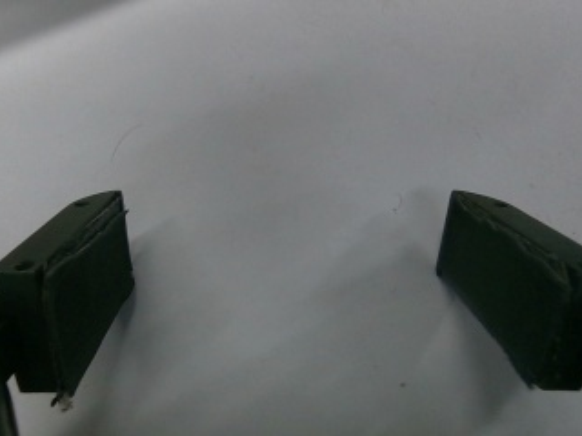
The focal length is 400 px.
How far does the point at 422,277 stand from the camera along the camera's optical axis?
106 millimetres

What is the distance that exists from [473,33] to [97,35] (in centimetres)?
13.7

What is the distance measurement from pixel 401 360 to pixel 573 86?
0.115m

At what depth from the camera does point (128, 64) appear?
0.130m

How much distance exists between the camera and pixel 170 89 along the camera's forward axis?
0.127 meters

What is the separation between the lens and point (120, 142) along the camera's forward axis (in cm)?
11.6

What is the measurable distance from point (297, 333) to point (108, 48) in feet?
0.380

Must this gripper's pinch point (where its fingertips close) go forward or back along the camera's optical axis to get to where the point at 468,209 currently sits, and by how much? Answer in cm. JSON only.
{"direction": "back", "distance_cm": 2.5}

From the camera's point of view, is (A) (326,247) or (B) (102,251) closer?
(B) (102,251)

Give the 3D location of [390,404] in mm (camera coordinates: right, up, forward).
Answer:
(23, -43, 92)

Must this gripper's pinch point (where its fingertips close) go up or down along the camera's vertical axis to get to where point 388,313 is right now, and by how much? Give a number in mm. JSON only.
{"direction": "down", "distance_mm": 18}

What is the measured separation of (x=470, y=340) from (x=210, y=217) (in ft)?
0.241

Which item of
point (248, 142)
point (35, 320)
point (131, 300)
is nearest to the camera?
point (35, 320)

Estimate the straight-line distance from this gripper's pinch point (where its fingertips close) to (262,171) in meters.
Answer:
0.023

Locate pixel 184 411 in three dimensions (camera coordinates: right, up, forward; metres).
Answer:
(-0.024, -0.044, 0.087)

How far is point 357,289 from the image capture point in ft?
0.339

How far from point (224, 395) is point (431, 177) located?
3.30 inches

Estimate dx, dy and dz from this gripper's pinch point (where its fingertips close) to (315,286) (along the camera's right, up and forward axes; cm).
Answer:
(0.5, -1.1, -1.0)

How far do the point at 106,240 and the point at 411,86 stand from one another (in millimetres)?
109

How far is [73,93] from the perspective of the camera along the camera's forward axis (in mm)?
123

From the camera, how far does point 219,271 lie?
0.333 feet

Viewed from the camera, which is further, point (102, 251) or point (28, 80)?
point (28, 80)

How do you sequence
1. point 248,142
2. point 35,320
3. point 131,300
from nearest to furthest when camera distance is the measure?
point 35,320, point 131,300, point 248,142

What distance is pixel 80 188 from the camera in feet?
0.356

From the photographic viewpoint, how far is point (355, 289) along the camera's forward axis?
0.103 m

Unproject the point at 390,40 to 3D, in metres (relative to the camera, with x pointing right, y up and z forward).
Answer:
(0.035, 0.064, 0.145)

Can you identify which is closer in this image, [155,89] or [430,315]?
[430,315]
